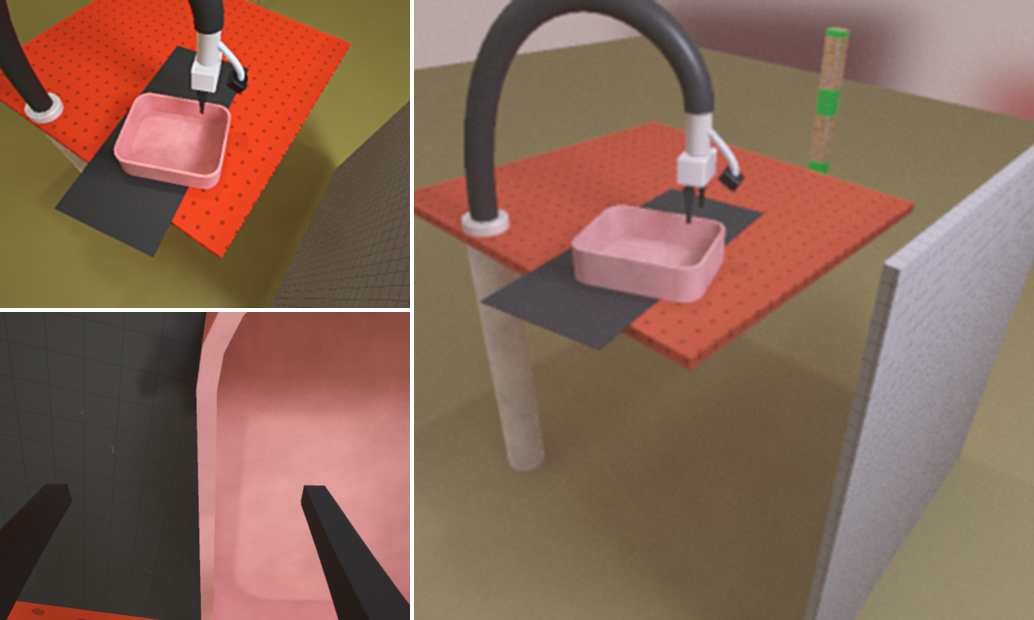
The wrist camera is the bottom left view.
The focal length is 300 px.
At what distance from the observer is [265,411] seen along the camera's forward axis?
0.154m

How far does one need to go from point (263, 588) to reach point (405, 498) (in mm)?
120

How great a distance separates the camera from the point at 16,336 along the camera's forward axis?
0.459 feet

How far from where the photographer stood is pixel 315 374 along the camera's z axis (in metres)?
0.143

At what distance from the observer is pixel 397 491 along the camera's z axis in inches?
7.13

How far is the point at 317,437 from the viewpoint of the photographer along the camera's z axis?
0.162 m

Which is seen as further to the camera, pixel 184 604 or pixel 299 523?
pixel 184 604

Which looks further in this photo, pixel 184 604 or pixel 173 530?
pixel 184 604

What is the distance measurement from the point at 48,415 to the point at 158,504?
3.18 inches

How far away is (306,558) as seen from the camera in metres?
0.215

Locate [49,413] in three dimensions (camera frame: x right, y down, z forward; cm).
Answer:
(-8.2, -2.8, 16.1)

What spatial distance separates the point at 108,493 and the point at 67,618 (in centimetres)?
15.8

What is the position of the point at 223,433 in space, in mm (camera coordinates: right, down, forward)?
(10, -17, 162)

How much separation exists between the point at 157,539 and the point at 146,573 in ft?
0.126

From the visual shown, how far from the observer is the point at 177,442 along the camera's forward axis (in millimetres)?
169

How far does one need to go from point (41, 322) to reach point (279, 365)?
4.35 inches

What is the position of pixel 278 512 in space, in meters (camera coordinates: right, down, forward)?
(0.047, 0.030, 0.192)

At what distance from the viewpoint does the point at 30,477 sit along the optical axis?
0.184m

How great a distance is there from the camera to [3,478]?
7.28 inches

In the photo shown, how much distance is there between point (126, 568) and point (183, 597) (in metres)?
0.055
